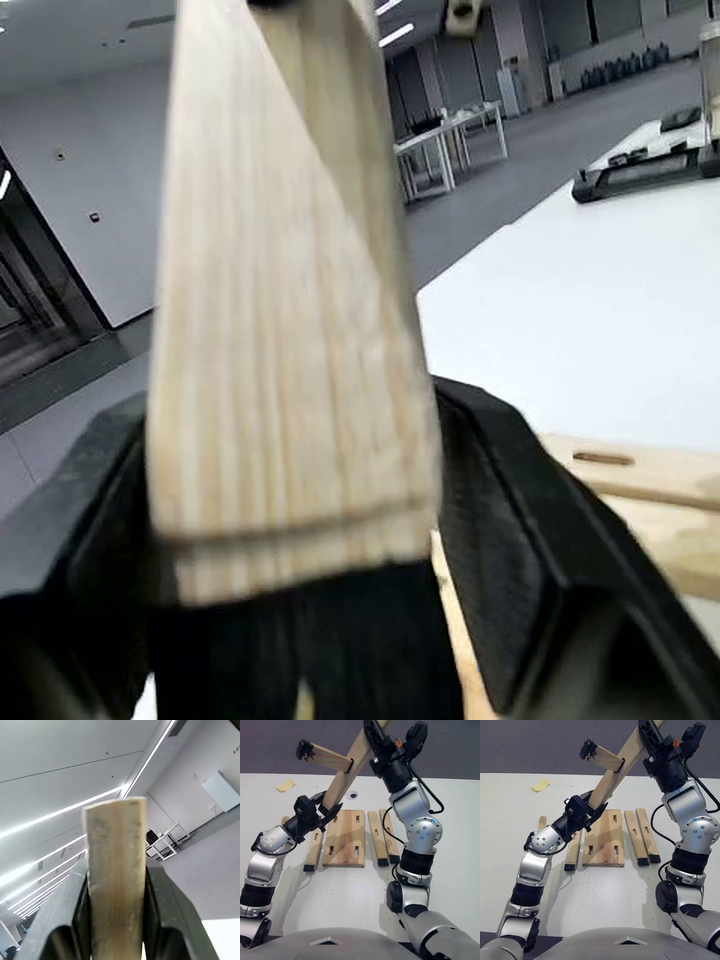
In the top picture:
Give the depth of the leg at (286, 301) relative to the camera.
Answer: 2.6 in
Check: pixel (308, 426) nearer than 1 in to camera? Write 1 for yes and 0 for no.
Answer: 0
Is pixel (329, 299) more distant from the camera than 5 in? Write 1 for yes and 0 for no.
Answer: 0
Estimate the camera's range to pixel (224, 44).
Answer: 3.0 in
Find the distance between pixel (394, 492) and the camera.
Answer: 2.4 in
